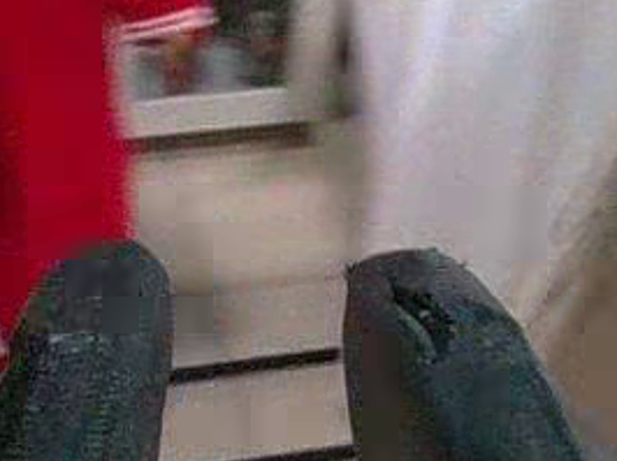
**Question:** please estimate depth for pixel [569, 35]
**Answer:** ~77.2cm

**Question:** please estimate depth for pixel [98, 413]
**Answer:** ~6.6cm

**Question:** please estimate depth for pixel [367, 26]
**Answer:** ~81.6cm

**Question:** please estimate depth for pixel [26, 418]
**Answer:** ~6.5cm

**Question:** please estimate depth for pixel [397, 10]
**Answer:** ~78.8cm

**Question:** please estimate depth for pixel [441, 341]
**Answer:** ~7.8cm

